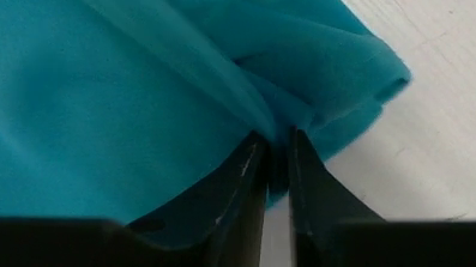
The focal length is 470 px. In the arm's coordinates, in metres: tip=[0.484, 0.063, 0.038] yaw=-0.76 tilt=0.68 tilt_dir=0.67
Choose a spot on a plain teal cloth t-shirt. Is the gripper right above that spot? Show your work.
Plain teal cloth t-shirt: at (118, 20)
Going straight down, the gripper lands at: (275, 130)
Offset right in the image ≈ -0.052 m
Offset up in the image ≈ 0.036 m
Image right, in the arm's axes = (cos(yaw), sin(yaw)) = (cos(-0.76), sin(-0.76)) = (0.725, -0.689)
Image up, in the arm's axes = (-sin(yaw), cos(yaw)) = (0.689, 0.725)
Move = offset right · image right + offset up · image up = -0.052 · (0.725, -0.689) + 0.036 · (0.689, 0.725) = (-0.013, 0.062) m
Goal = tip + move = (0.484, 0.063) + (-0.013, 0.062) = (0.471, 0.125) m
Length of the move = √((-0.013)² + 0.062²) = 0.063 m
Lined up (within 0.02 m)? 0.063 ≥ 0.02, so no
